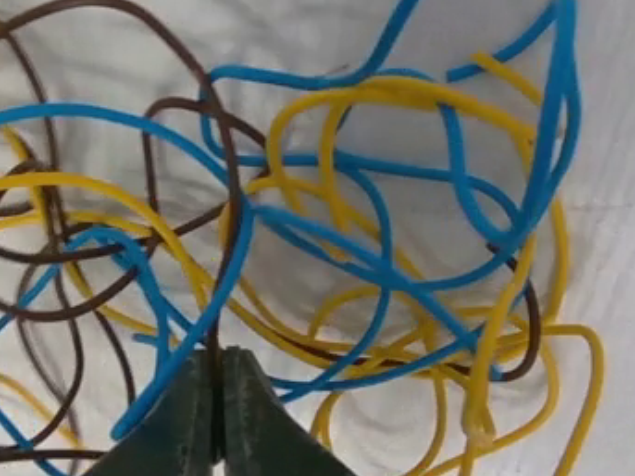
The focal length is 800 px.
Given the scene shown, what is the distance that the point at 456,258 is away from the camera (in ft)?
0.487

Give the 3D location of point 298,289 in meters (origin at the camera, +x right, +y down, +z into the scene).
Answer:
(-0.004, 0.010, 0.158)

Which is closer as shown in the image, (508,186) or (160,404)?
(160,404)

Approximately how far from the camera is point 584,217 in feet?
0.459

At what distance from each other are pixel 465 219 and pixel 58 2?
0.267 ft

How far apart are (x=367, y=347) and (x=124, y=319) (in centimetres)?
5.4

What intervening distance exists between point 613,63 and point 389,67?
0.034m

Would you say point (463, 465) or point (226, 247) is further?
point (463, 465)

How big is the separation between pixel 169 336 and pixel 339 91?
6.7 centimetres

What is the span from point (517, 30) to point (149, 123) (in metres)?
0.063

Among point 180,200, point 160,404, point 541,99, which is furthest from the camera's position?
point 180,200

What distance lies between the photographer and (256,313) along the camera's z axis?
16.3 centimetres

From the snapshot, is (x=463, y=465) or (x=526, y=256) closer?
(x=526, y=256)

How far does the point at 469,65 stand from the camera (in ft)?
0.429

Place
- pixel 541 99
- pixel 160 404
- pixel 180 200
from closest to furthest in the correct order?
pixel 160 404 → pixel 541 99 → pixel 180 200

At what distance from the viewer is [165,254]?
16.1 cm

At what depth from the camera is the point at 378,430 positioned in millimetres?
173

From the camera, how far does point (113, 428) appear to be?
19.0 cm

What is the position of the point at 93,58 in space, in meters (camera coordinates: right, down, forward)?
(-0.042, -0.033, 0.143)

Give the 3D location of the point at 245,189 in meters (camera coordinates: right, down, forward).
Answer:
(-0.014, -0.009, 0.146)

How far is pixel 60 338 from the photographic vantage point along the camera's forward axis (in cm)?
18.1

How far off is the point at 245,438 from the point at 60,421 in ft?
0.373

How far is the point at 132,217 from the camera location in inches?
6.24
